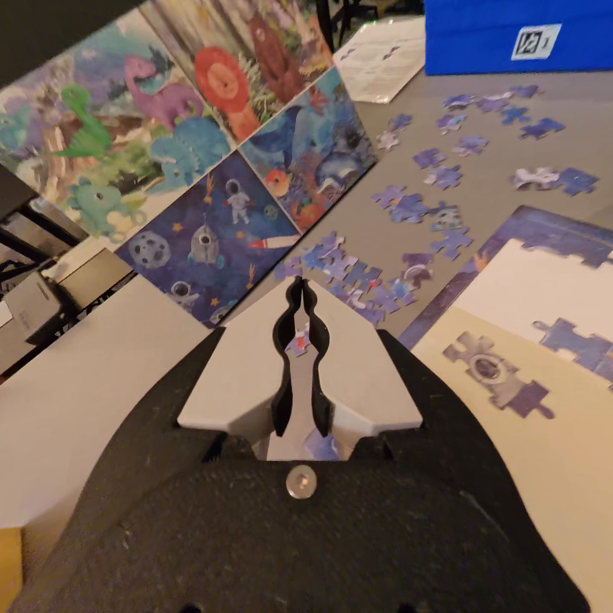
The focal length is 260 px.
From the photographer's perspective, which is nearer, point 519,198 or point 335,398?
point 335,398

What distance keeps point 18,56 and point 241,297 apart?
233mm

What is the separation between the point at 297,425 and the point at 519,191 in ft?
1.023

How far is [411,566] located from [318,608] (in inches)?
0.60

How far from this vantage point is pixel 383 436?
6.2 cm

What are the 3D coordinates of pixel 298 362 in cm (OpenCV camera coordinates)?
(-0.7, 5.1, 23.5)

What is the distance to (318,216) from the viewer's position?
12.22 inches

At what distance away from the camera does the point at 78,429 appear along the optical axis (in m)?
0.261

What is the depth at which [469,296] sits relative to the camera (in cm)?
22.2

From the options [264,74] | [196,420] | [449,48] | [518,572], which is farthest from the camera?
[449,48]

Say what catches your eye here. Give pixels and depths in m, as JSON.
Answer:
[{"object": "grey table", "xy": [394, 166], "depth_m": 0.329}, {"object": "blue bin", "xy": [481, 49], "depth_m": 0.351}, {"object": "puzzle tray", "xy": [544, 298], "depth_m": 0.205}, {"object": "picture box", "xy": [205, 232], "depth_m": 0.252}]

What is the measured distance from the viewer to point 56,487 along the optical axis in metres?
0.237

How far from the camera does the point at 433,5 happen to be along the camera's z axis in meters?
0.340

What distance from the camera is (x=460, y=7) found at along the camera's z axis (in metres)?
0.329

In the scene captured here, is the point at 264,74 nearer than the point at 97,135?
No

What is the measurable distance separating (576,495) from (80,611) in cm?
22.9

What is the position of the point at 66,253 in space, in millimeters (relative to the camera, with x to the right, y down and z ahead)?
(-408, -91, 437)

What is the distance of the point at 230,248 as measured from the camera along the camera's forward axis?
26.7 centimetres
